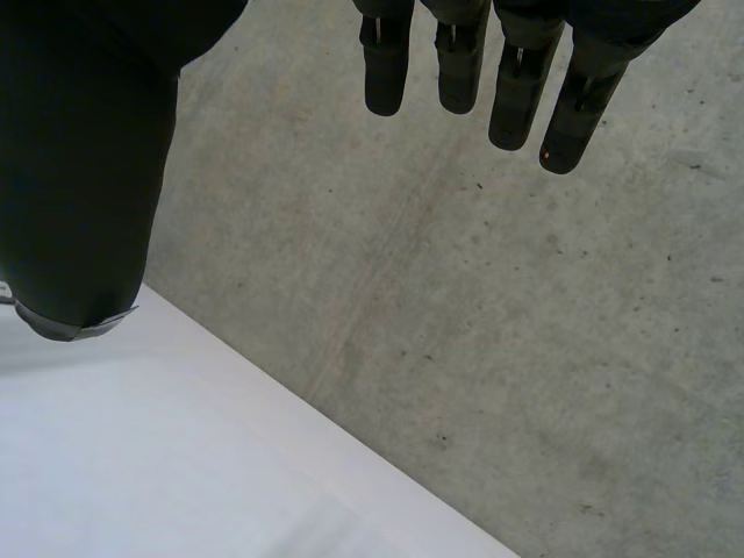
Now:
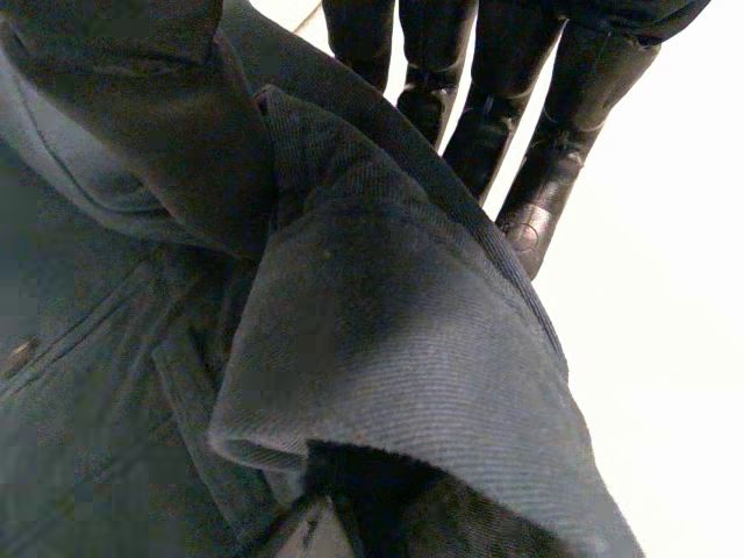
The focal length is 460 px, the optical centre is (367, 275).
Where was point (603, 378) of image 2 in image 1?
[604, 220]
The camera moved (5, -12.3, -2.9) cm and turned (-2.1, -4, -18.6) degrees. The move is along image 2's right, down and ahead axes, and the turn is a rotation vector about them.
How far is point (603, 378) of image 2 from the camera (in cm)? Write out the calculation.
Match in image 1: (604, 220)
Lens distortion: small
With the camera's turn undone = (604, 220) rotated by (2.1, 4, 18.6) degrees = (655, 288)
Shift in y = 288 - 378 = -90 px
Pixels from centre = 288 - 275 = 13 px
Depth = (focal length * move down - pixels from centre * move ahead) / shift = (460 * (-12.3) - 13 * (-2.9)) / (-90) = (-5658 - (-37.7)) / (-90) = -5620.3 / (-90) = 62.4 cm
